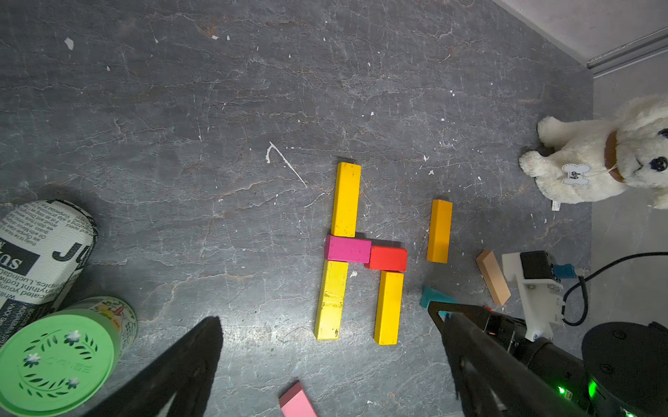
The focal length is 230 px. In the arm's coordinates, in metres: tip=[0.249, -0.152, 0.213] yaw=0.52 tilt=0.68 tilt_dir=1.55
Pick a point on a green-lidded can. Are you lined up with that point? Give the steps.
Green-lidded can: pixel (59, 358)
Where the gripper would land if it went straight down: (269, 261)
Gap right in the picture ≈ -0.157 m
Gap up in the picture ≈ -0.052 m
Picture right, in the arm's axes = (cos(yaw), sin(yaw)) = (cos(0.52), sin(0.52)) = (0.868, 0.497)
Picture up, in the arm's axes = (-sin(yaw), cos(yaw)) = (-0.497, 0.868)
Move = gap right × picture right + gap up × picture up = -0.157 × (0.868, 0.497) + (-0.052) × (-0.497, 0.868) = (-0.110, -0.123) m
Target = tip + move = (0.249, -0.152) + (-0.110, -0.123) = (0.139, -0.275) m
Length of the move = √((-0.110)² + (-0.123)²) = 0.165 m
Lined up (within 0.02 m)? 0.165 ≥ 0.02, so no
